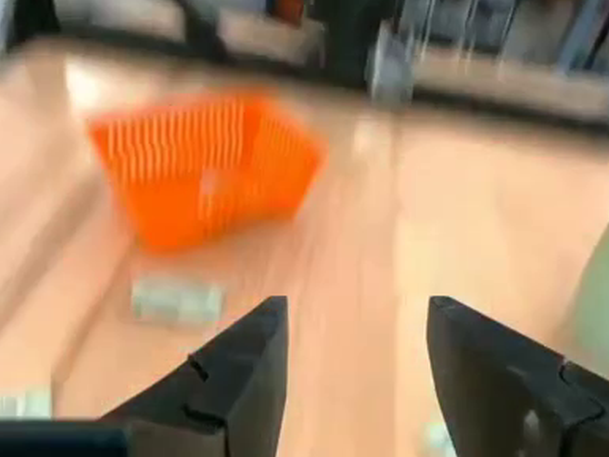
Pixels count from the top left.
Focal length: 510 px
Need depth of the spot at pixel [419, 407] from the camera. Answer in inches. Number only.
11.7

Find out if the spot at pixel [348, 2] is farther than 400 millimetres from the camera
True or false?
true

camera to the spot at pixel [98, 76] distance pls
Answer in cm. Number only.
54.4

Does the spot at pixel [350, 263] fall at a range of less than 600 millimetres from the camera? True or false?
true

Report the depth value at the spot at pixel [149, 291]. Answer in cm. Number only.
32.9

